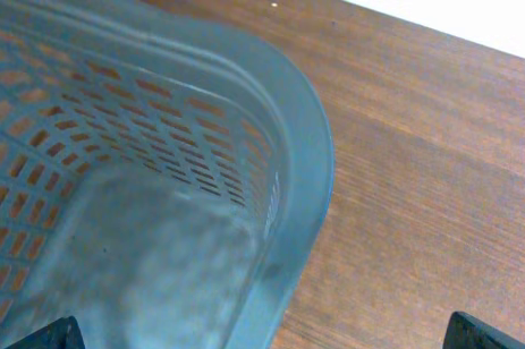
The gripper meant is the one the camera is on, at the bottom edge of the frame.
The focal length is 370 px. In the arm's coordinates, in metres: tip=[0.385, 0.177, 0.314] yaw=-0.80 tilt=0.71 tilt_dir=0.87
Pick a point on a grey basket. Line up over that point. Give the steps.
Grey basket: pixel (65, 92)
Spot straight below the gripper: (272, 325)
Gap right in the image ≈ -0.174 m
Gap up in the image ≈ 0.169 m
Image right, in the arm's axes = (cos(yaw), sin(yaw)) = (cos(-0.80), sin(-0.80)) = (0.697, -0.717)
Image up, in the arm's axes = (-sin(yaw), cos(yaw)) = (0.717, 0.697)
Move = gap right · image right + gap up · image up = -0.174 · (0.697, -0.717) + 0.169 · (0.717, 0.697) = (0.000, 0.243) m
Target = tip + move = (0.385, 0.177) + (0.000, 0.243) = (0.385, 0.420) m
Distance to move = √(0.000² + 0.243²) = 0.243 m
Already lined up (within 0.02 m)? 0.243 ≥ 0.02, so no
